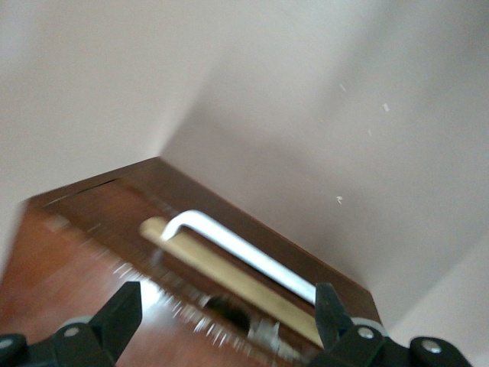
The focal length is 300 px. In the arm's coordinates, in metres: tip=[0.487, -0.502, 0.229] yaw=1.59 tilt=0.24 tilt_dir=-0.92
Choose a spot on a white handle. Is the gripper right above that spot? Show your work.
White handle: at (194, 219)
Spot straight below the gripper: (274, 193)
Offset right in the picture ≈ -0.049 m
Offset up in the picture ≈ 0.017 m (measured parallel to the ground, though from here the point appears below the landing spot)
Picture right, in the arm's axes = (cos(yaw), sin(yaw)) = (cos(1.59), sin(1.59)) = (-0.019, 1.000)
Picture up, in the arm's axes = (-sin(yaw), cos(yaw)) = (-1.000, -0.019)
Move = offset right · picture right + offset up · picture up = -0.049 · (-0.019, 1.000) + 0.017 · (-1.000, -0.019) = (-0.016, -0.049) m
Target = tip + move = (0.487, -0.502) + (-0.016, -0.049) = (0.471, -0.551) m
Length of the move = √((-0.016)² + (-0.049)²) = 0.052 m
Lined up (within 0.02 m)? 0.052 ≥ 0.02, so no
